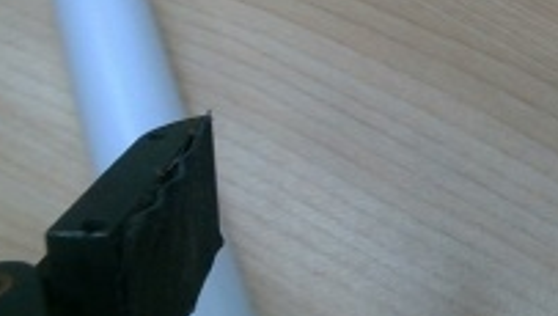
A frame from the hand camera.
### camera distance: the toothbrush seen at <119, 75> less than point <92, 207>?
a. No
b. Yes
a

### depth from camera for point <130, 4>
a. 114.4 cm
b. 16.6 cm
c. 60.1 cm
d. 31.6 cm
b

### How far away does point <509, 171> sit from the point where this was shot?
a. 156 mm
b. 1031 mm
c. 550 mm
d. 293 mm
a

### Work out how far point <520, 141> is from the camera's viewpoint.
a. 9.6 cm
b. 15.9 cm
b

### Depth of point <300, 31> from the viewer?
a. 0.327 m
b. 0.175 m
b

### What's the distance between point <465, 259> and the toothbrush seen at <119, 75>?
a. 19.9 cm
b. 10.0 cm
b

